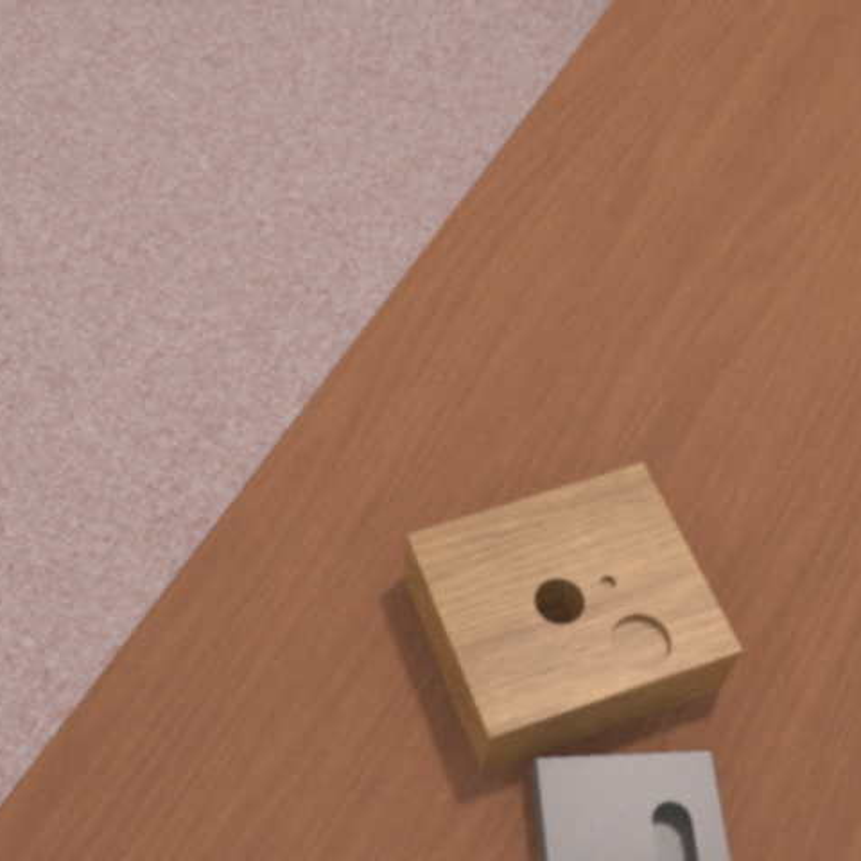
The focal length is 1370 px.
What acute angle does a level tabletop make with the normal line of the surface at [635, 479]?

90 deg.

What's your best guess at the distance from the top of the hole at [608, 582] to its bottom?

0.4cm.

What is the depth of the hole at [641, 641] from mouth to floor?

0.6cm.

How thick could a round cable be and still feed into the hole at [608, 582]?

0.8cm.

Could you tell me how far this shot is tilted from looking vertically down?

33 deg.

